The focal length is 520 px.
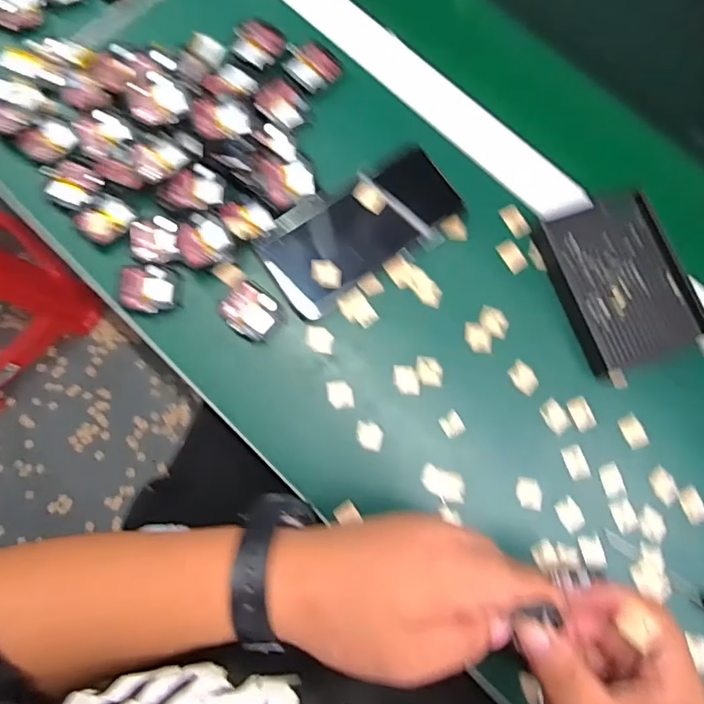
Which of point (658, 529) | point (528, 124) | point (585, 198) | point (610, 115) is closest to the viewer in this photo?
point (658, 529)

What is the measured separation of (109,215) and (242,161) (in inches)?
4.67

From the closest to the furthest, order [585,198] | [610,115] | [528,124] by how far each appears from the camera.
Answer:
[585,198]
[610,115]
[528,124]

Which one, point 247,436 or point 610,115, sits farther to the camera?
point 610,115

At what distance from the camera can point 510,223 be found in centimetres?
42.8

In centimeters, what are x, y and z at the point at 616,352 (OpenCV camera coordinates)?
(20.6, 0.0, 40.3)

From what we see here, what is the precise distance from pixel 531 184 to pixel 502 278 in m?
0.098

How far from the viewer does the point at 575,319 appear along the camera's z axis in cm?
40.8

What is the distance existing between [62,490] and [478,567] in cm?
106.2

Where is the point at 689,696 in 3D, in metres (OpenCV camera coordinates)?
(0.167, 0.170, 0.263)

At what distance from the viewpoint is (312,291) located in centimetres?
41.3

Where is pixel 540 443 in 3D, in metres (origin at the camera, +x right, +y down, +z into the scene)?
(0.144, 0.069, 0.398)

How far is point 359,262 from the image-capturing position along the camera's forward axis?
0.416 metres

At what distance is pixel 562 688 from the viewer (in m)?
0.268

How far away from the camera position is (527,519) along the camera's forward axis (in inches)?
15.26

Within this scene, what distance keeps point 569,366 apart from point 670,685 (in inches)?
8.22

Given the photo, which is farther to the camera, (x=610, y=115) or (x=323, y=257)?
(x=610, y=115)

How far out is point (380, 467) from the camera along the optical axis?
0.393 meters

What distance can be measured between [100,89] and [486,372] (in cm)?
39.7

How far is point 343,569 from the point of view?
263mm

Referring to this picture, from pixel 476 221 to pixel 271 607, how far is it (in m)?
0.319

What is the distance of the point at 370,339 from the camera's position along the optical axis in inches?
16.28
